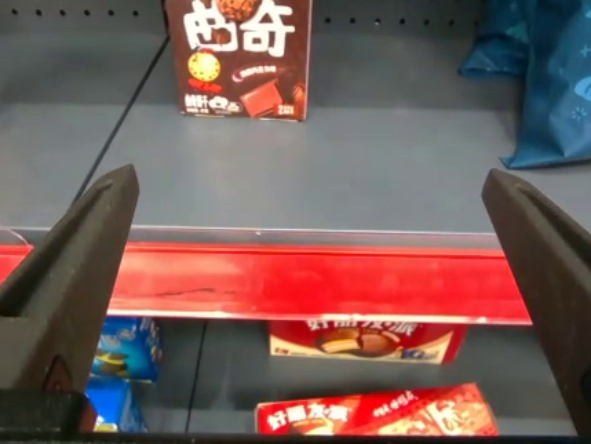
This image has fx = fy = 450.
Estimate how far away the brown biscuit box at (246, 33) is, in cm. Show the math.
Physical span ≈ 9.2 cm
Edges: (170, 33), (309, 33)
Apparent span = 309 − 170 = 139 px
Depth = focal length × physical span ÷ apparent span = 450 × 9.2 ÷ 139 = 29.8 cm
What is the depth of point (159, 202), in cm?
25.7
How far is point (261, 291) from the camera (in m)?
0.234
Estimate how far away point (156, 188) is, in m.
0.268
